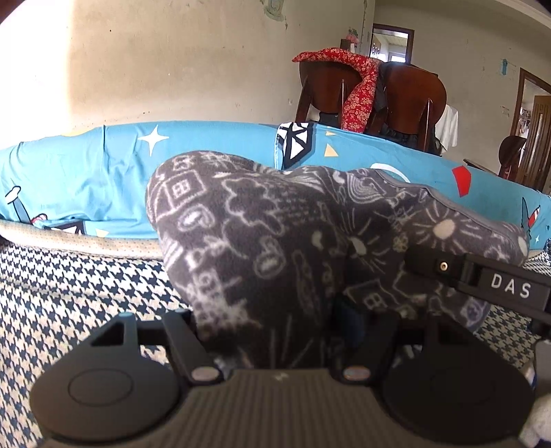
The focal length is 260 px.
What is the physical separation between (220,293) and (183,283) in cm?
1.9

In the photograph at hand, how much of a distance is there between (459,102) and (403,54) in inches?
39.06

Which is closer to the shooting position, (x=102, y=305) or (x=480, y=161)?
(x=102, y=305)

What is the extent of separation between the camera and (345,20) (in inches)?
59.22

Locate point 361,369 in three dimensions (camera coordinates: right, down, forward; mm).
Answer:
(22, 36, 60)

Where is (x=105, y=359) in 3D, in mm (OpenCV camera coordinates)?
(-52, 36, 55)

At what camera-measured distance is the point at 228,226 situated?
0.11 metres

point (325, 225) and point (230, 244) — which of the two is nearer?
point (230, 244)

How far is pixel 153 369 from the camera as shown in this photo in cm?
5.6

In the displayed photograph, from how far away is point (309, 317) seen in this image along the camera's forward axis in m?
0.11

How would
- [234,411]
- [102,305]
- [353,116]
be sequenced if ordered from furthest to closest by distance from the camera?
[353,116] > [102,305] > [234,411]

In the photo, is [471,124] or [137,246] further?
[471,124]

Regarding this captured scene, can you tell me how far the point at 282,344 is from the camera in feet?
0.32

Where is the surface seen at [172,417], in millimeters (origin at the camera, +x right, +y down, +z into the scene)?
(-24, 40, 42)

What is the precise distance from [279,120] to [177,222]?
142.3 centimetres

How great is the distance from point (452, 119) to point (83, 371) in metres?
1.69

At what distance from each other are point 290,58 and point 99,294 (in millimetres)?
1490

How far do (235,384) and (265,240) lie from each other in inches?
2.55

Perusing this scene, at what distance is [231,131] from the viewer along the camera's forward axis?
327 mm

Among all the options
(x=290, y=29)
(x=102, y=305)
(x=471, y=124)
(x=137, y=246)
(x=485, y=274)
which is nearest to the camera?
(x=485, y=274)

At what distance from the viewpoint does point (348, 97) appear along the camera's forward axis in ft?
3.39

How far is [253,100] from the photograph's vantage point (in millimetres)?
1154

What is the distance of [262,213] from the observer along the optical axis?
117 millimetres
